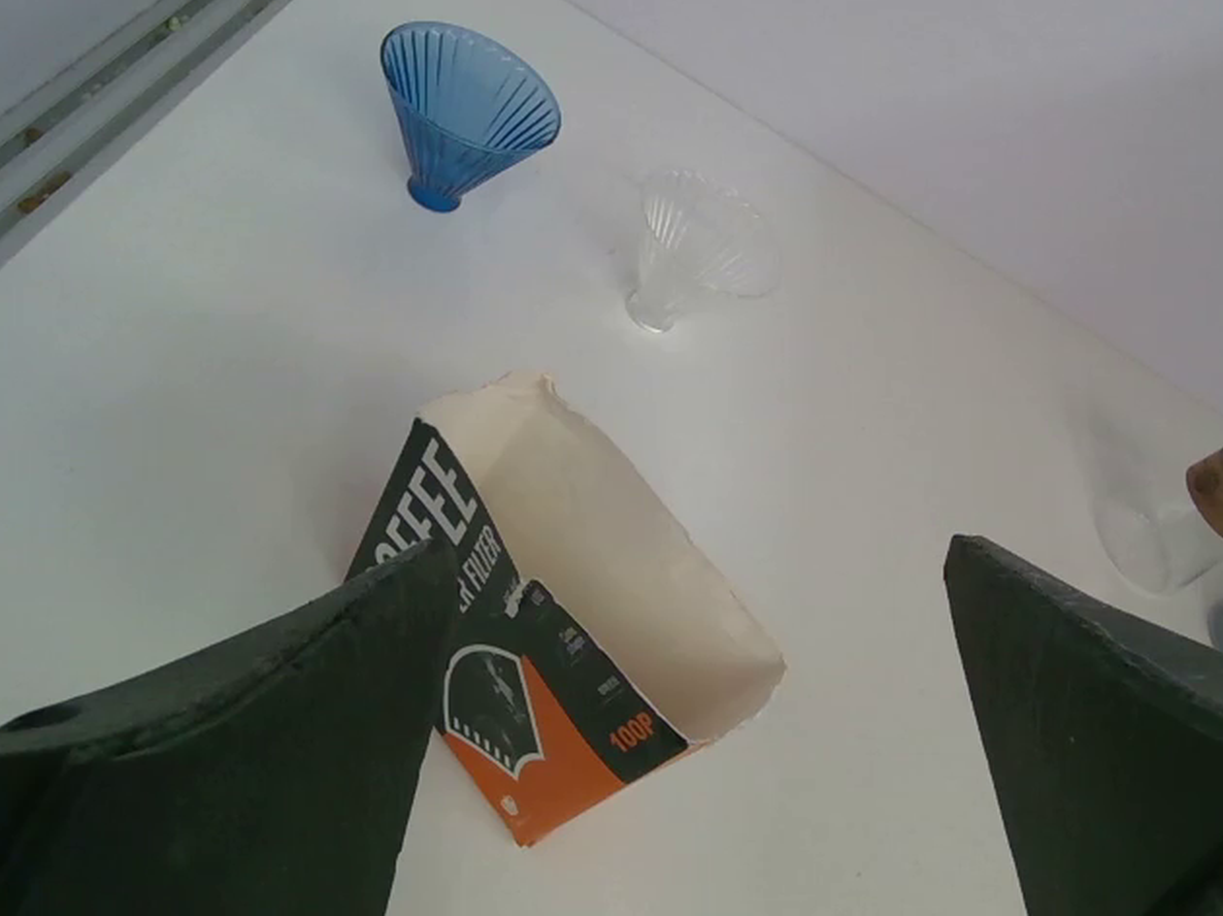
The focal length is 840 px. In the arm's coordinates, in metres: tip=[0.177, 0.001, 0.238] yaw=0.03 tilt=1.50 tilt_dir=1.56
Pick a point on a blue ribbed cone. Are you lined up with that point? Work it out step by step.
Blue ribbed cone: at (474, 101)
Going straight down, the gripper lands at: (406, 811)
Error right in the picture ~ -0.046 m (as if seen from straight overhead; perspective puts the point's pixel right of the landing spot)
Error up in the picture ~ 0.356 m
Picture right, in the arm's axes = (cos(yaw), sin(yaw)) = (cos(0.03), sin(0.03)) = (1.000, 0.030)
Picture up, in the arm's axes = (-sin(yaw), cos(yaw)) = (-0.030, 1.000)
Move = error right * picture right + error up * picture up = -0.046 * (1.000, 0.030) + 0.356 * (-0.030, 1.000) = (-0.057, 0.355) m
New position = tip + move = (0.177, 0.001) + (-0.057, 0.355) = (0.120, 0.356) m
Length of the move = sqrt((-0.057)**2 + 0.355**2) = 0.360 m
Lined up (within 0.02 m)? 0.360 >= 0.02, so no
